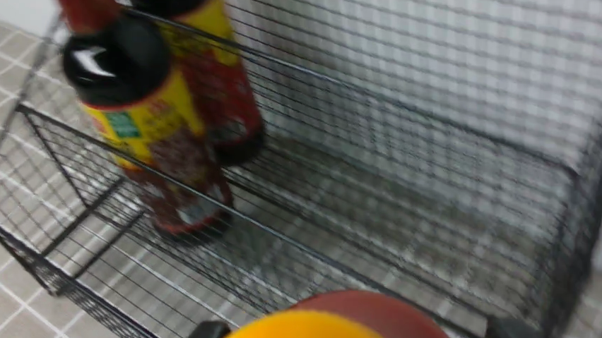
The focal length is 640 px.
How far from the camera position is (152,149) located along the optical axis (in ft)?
1.320

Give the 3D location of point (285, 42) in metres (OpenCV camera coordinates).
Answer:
(-0.012, -0.102, 0.525)

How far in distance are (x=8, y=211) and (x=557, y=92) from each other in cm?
52.5

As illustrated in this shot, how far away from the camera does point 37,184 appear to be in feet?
2.179

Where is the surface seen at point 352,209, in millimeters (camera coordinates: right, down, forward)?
(44, 35, 537)

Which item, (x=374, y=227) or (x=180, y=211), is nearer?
(x=180, y=211)

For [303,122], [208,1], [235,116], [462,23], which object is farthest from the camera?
[303,122]

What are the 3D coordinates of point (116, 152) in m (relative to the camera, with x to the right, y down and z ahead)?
(-0.114, -0.010, 0.408)

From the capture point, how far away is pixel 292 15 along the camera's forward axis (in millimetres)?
490

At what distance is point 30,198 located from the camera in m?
0.654

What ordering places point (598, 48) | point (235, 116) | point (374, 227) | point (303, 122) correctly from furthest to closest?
point (303, 122)
point (374, 227)
point (235, 116)
point (598, 48)

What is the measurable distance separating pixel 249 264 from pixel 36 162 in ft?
0.943

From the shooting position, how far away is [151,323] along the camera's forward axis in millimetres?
526

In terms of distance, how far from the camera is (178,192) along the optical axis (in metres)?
0.430

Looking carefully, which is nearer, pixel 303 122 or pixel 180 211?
pixel 180 211

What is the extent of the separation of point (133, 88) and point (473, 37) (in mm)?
205

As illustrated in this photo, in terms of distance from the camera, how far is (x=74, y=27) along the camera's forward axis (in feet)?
1.165

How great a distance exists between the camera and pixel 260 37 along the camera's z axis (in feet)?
1.780

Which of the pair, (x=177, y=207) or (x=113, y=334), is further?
(x=113, y=334)

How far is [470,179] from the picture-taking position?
0.500 m

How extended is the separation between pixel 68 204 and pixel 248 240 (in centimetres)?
20.1

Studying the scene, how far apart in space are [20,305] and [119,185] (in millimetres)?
137

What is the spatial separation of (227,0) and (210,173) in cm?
16.2
